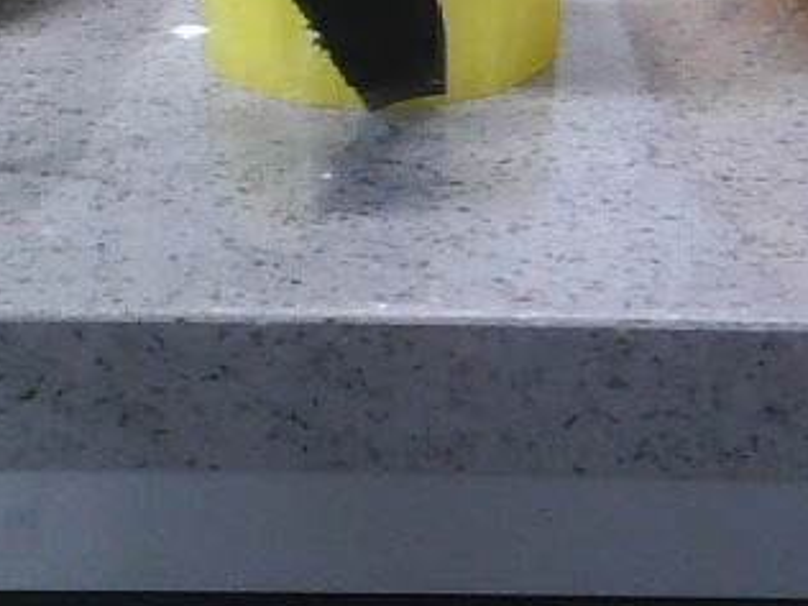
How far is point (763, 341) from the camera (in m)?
0.250
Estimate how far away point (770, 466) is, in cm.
26.1
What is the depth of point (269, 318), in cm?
25.2
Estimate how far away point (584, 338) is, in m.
0.250
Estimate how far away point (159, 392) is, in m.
0.258
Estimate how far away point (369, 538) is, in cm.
29.5
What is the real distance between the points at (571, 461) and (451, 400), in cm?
2.9
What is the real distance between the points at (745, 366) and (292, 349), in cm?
9.1
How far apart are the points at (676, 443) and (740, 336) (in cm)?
2.8
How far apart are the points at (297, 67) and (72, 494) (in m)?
0.123
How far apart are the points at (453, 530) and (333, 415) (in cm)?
5.6
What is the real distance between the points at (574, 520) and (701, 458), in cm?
4.5
